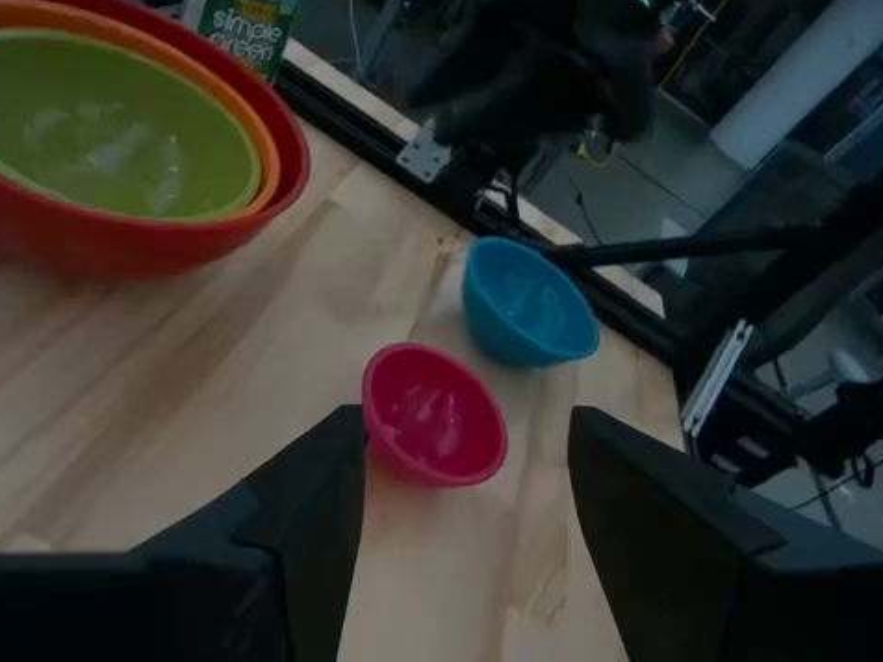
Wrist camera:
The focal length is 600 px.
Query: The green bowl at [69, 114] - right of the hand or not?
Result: no
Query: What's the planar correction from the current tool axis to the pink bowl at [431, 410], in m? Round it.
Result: 0.01 metres left, then 0.16 metres down
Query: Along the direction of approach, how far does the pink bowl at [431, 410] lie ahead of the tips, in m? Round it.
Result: 0.32 metres
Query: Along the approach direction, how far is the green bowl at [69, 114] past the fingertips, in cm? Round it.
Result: 34 centimetres
